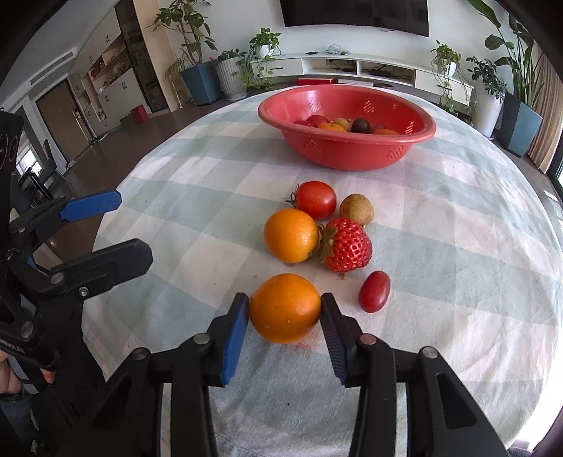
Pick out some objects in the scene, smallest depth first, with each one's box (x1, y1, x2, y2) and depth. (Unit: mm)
1. red cherry tomato: [358, 271, 391, 313], 116 mm
2. red strawberry: [321, 218, 372, 272], 123 mm
3. red cherry tomato: [288, 181, 337, 220], 155 mm
4. red plastic basket: [258, 84, 436, 170], 164 mm
5. green potted plant: [216, 49, 247, 101], 1563 mm
6. green potted plant: [165, 56, 190, 108], 1872 mm

